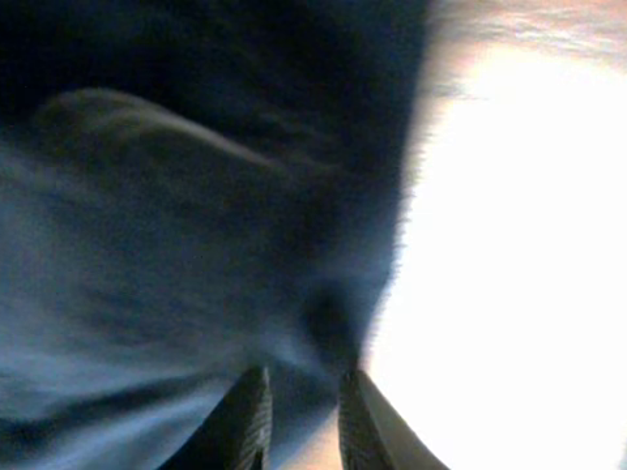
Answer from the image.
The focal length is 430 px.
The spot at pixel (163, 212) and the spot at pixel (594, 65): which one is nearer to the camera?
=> spot at pixel (594, 65)
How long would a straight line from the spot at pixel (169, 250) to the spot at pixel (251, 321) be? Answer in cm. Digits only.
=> 3.0
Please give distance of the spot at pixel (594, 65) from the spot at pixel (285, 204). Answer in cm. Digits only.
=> 6.3
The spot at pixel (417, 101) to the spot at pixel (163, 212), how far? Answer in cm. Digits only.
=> 6.0
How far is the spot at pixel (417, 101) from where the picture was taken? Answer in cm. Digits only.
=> 7.8
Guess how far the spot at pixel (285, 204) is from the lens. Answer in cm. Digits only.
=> 9.4
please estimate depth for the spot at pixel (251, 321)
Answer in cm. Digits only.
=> 11.7
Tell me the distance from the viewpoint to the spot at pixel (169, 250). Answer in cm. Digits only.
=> 10.4
